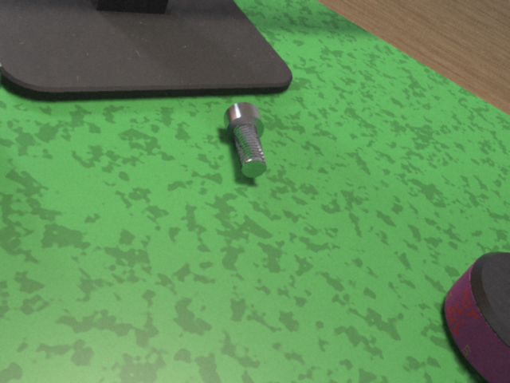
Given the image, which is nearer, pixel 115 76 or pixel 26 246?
pixel 26 246

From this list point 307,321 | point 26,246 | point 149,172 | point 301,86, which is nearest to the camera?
point 26,246

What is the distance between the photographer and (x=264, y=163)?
1.161ft

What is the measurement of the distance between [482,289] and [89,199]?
0.702 feet

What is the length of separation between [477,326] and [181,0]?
0.339 metres

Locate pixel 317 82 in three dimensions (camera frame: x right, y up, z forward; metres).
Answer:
(0.052, 0.090, 0.488)

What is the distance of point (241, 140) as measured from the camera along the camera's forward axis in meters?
0.365

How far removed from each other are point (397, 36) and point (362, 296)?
2.648 metres

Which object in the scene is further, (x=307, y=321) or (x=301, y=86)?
(x=301, y=86)

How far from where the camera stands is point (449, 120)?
0.523 meters

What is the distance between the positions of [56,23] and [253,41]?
15.5 cm

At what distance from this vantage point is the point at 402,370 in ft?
0.987

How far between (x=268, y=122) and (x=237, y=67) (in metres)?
0.053

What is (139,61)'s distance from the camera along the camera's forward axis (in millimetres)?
400

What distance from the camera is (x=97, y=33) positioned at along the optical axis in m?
0.406

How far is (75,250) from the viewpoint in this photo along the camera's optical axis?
0.283m

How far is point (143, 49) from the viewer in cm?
41.1

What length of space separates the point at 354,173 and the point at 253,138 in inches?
3.42

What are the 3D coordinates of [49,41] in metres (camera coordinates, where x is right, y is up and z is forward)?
(-0.133, 0.097, 0.379)

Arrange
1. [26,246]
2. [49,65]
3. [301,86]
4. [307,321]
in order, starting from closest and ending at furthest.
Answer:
1. [26,246]
2. [307,321]
3. [49,65]
4. [301,86]

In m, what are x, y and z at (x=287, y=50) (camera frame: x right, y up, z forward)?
(0.028, 0.122, 0.510)

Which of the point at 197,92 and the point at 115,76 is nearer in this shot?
the point at 115,76

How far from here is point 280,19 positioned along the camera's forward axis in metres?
0.550
